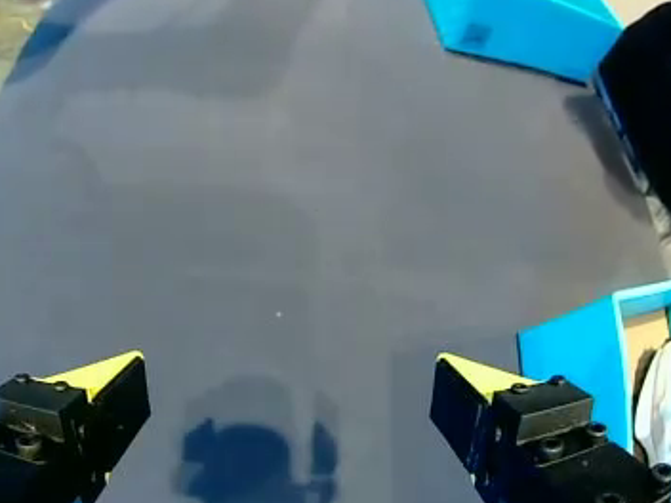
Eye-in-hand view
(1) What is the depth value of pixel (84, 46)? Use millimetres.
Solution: approx. 423 millimetres
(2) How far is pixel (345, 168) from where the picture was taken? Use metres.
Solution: approx. 0.420 metres
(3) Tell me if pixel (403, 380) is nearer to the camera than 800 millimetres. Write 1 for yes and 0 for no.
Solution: 1
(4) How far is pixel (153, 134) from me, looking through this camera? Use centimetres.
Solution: approx. 39.3 centimetres
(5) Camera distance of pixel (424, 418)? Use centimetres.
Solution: approx. 34.2 centimetres
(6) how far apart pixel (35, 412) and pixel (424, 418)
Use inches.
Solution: approx. 13.3 inches
